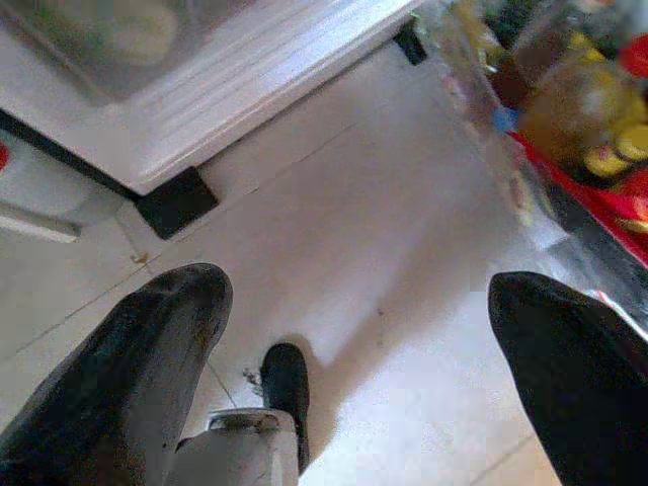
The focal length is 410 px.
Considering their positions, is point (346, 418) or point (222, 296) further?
point (346, 418)

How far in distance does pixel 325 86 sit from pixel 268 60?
0.375 feet

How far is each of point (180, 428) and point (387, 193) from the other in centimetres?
61.6

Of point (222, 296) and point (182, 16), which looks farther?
point (182, 16)

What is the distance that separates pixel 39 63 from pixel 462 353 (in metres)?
0.683

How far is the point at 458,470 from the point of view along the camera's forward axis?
24.03 inches

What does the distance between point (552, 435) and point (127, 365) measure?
3.05 inches

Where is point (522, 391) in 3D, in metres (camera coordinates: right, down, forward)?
(0.043, 0.033, 0.087)

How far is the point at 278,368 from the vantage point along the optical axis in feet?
2.004

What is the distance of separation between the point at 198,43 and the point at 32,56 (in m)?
0.223

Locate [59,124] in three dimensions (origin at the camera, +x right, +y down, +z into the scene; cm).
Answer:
(-28.3, -12.1, 43.6)

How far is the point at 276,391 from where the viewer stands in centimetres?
59.0

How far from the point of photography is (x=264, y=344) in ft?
2.108

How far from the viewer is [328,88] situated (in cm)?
69.2

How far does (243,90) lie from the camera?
610 mm

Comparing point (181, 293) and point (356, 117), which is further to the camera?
point (356, 117)

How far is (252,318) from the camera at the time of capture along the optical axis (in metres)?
0.648

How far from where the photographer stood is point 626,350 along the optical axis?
62 mm

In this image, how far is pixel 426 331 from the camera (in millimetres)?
640

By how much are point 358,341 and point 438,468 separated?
0.220 m

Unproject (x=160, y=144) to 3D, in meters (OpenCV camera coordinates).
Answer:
(-0.240, -0.137, 0.601)
